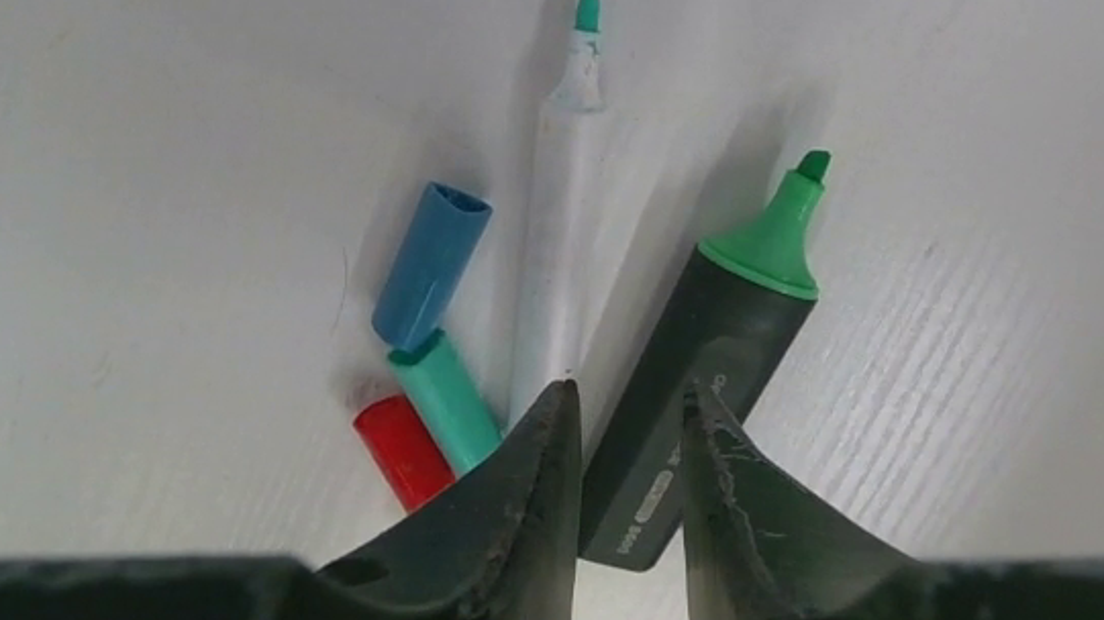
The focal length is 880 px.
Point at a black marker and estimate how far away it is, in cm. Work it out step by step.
Location: (698, 359)
Edge pixels: (585, 560), (827, 156)
Span in the image = sqrt((827 - 585)^2 + (560 - 156)^2) = 471 px
Real span: about 10.1 cm
Distance = focal length * real span / span in the image = 880 * 10.1 / 471 = 18.9 cm
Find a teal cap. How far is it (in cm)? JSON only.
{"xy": [443, 402], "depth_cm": 17.3}
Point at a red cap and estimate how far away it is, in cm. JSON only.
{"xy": [403, 451], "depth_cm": 17.8}
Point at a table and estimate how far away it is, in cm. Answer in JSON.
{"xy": [1096, 105], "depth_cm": 18.3}
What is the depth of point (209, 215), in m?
0.157
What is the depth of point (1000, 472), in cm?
21.9
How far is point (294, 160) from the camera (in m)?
0.156
